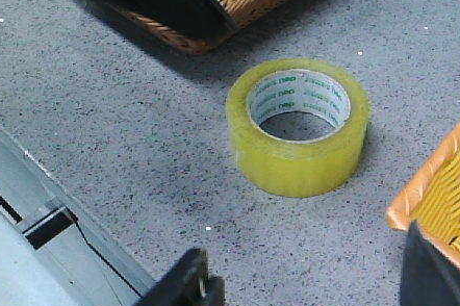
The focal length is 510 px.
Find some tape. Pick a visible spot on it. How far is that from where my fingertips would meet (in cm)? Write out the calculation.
Where the fingertips would meet: at (311, 282), depth ~ 11.7 cm
Tape: at (294, 169), depth ~ 37.0 cm
Forward = object depth - fingertip depth = 37.0 - 11.7 = 25.3 cm
Right of the fingertips ~ -0.6 cm
Down from the fingertips ~ -1.2 cm
Straight-line distance = sqrt(forward**2 + right**2 + down**2) = sqrt(25.3**2 + (-0.6)**2 + (-1.2)**2) = 25.3 cm
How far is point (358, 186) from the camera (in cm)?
40.7
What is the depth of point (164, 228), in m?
0.375
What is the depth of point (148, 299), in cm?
8.9
